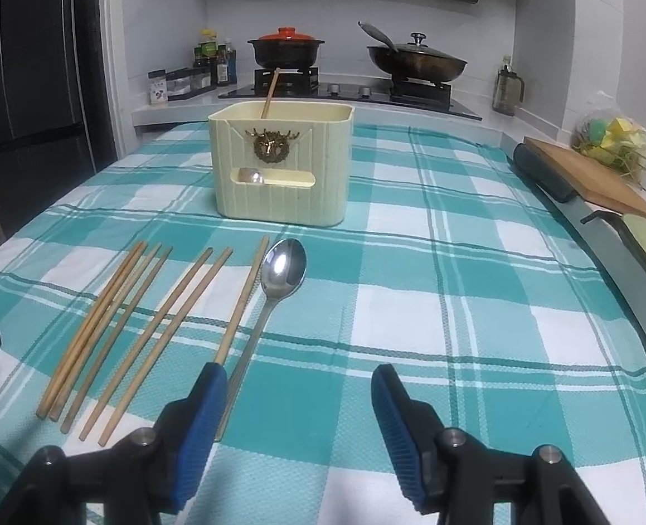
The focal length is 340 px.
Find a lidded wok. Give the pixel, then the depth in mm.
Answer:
(414, 61), 828 mm

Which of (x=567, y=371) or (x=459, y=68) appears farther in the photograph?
(x=459, y=68)

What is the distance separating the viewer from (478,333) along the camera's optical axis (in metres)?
0.265

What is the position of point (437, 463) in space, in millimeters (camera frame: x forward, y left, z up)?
(67, -28, -46)

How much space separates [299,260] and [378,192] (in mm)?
223

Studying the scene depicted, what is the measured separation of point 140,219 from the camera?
400mm

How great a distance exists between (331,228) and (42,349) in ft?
1.076

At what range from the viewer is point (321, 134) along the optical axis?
0.330 meters

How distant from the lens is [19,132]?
829 mm

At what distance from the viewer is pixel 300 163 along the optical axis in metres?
0.352

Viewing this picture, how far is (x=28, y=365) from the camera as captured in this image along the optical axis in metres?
0.198

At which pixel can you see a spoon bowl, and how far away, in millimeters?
[252, 178], 370 millimeters

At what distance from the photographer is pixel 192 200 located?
17.42 inches

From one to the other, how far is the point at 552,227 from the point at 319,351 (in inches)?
16.80

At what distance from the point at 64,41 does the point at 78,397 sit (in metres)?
1.063

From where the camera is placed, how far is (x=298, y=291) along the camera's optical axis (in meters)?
0.300

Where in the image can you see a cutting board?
(593, 178)

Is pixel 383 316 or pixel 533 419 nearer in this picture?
pixel 533 419

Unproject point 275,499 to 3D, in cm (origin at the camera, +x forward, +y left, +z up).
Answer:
(15.2, 2.4, -12.8)

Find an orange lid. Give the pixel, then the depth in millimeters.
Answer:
[283,35], 907 millimeters

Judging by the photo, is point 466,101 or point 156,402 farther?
point 466,101

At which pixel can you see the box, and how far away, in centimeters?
[280, 166], 35.8 centimeters
